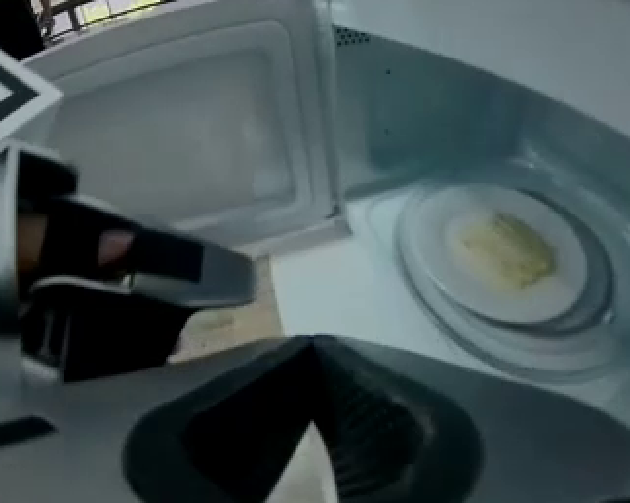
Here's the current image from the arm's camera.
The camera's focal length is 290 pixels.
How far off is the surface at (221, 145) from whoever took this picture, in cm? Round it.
About 25 cm

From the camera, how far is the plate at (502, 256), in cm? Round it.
About 24 cm

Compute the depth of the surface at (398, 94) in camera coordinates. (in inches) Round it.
About 10 in

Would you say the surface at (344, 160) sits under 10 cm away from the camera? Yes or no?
No

